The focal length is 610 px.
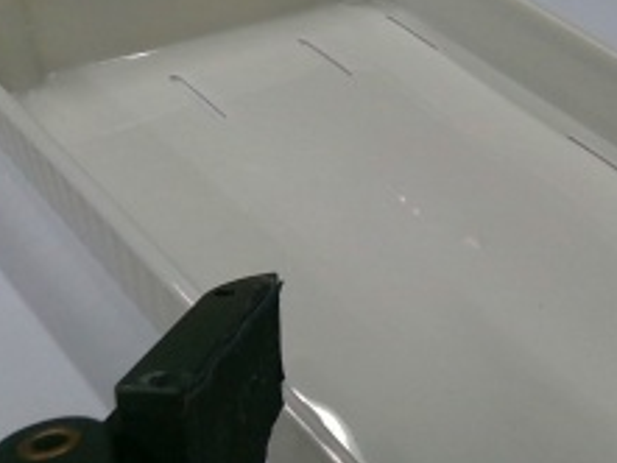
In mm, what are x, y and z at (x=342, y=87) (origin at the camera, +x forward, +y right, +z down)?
(262, 15, -61)

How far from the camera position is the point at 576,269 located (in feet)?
0.65

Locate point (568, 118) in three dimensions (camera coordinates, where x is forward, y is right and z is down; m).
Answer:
(0.258, 0.115, -0.051)

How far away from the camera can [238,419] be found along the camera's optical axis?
0.08m

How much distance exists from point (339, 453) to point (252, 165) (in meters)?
0.13

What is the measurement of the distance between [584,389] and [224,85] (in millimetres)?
178

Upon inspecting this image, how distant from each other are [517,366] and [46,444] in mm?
134

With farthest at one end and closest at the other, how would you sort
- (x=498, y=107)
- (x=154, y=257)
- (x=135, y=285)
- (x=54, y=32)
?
1. (x=498, y=107)
2. (x=54, y=32)
3. (x=135, y=285)
4. (x=154, y=257)

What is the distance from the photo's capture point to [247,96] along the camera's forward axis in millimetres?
251

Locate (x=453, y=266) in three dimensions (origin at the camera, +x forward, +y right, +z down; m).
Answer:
(0.195, 0.048, 0.011)

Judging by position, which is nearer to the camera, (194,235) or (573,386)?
(573,386)

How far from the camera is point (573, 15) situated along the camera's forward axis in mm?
343

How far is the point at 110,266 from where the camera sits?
0.17m

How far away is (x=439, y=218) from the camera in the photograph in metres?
0.21

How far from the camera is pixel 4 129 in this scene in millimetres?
195

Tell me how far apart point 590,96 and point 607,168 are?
33 mm

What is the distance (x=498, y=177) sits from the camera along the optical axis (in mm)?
229

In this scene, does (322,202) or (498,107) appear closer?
(322,202)

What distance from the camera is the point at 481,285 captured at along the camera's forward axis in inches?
7.46

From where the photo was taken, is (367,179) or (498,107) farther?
(498,107)

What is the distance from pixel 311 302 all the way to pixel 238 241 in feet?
0.11

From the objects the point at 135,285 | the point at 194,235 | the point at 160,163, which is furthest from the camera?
the point at 160,163

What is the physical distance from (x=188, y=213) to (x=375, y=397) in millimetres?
87
